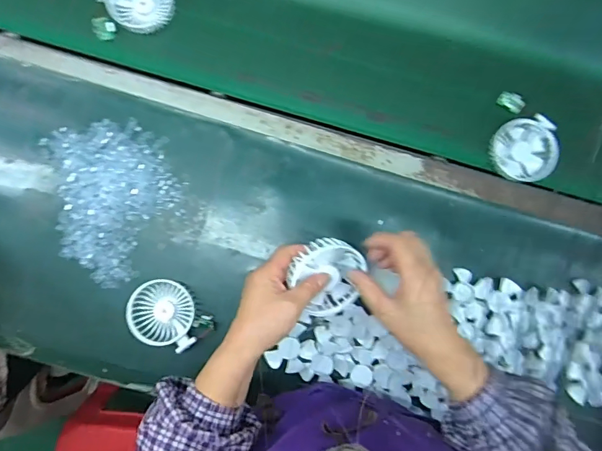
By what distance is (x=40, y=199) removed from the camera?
63.7cm

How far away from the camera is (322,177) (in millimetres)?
642

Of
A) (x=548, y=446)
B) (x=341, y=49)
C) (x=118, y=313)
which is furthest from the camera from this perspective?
(x=341, y=49)

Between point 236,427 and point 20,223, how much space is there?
0.463 metres

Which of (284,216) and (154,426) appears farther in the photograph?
(284,216)

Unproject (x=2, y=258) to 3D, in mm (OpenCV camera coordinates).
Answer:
(-443, 48, 632)

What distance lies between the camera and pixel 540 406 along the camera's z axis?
1.250 ft

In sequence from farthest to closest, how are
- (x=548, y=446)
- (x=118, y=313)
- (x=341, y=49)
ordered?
(x=341, y=49) > (x=118, y=313) > (x=548, y=446)

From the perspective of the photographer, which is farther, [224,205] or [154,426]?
[224,205]

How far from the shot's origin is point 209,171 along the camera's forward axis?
0.651m

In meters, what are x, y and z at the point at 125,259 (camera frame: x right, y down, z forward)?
(-0.258, 0.050, 0.626)

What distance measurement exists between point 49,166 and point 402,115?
579 millimetres

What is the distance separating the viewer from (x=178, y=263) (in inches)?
24.85

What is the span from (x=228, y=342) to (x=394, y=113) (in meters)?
0.521

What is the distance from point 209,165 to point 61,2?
433 millimetres

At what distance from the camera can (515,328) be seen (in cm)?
61.9

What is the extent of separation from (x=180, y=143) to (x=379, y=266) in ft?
1.168

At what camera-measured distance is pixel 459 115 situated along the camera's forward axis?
0.721 metres

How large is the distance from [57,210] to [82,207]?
45 mm

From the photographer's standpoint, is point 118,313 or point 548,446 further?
point 118,313

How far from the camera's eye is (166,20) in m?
0.664

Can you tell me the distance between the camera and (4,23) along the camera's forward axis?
738 mm

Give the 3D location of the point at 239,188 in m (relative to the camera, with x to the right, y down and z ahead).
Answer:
(-0.095, -0.058, 0.655)
